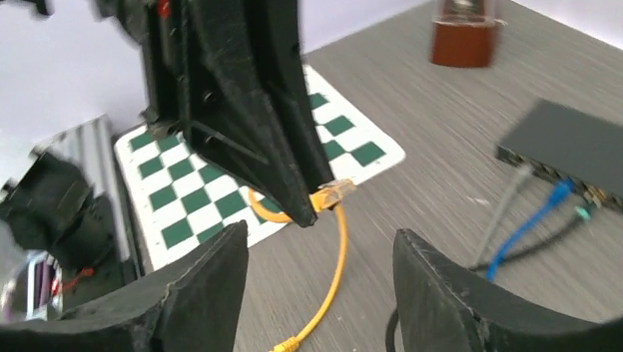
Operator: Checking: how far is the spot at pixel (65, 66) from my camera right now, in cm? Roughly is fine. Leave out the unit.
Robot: 69
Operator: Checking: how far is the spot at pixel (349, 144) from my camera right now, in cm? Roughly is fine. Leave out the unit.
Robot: 58
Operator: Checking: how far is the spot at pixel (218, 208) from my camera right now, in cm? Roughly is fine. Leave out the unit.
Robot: 55
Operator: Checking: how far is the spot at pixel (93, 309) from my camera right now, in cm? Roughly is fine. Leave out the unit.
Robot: 8
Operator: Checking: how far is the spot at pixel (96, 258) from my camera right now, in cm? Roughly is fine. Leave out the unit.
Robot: 51
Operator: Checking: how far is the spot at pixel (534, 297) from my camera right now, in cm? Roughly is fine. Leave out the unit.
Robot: 39
